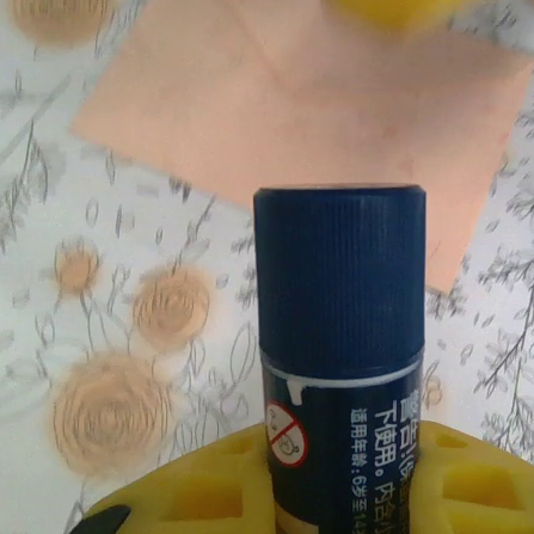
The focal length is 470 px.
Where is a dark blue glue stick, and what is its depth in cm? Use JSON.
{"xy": [338, 249], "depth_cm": 5.8}
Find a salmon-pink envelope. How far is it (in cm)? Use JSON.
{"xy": [238, 92], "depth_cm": 18.8}
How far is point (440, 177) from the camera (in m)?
0.183
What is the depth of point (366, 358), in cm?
6.1
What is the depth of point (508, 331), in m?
0.172
